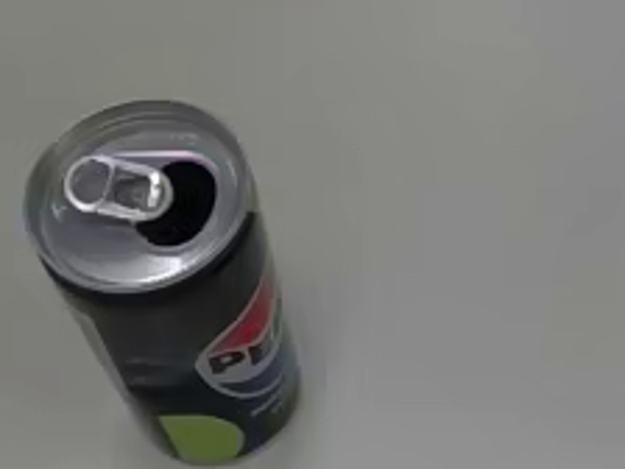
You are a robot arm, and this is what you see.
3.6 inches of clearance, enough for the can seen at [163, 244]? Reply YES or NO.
YES.
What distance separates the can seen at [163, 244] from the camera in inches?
About 10 inches.
